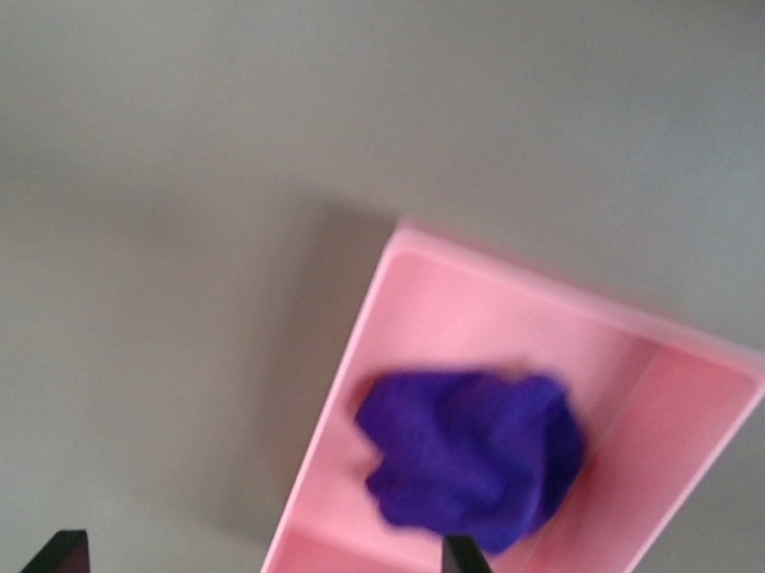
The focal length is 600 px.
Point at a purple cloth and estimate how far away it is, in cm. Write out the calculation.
Pixel: (482, 449)
Opposite edges: (381, 463), (581, 463)
Apparent size = 581 − 381 = 200 px
Physical size ≈ 15.8 cm
Distance = focal length × physical size / apparent size = 600 × 15.8 / 200 = 47.4 cm
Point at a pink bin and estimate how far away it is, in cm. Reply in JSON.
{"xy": [665, 392], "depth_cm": 42.7}
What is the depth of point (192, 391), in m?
0.509
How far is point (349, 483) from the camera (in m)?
0.524
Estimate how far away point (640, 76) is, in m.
0.381
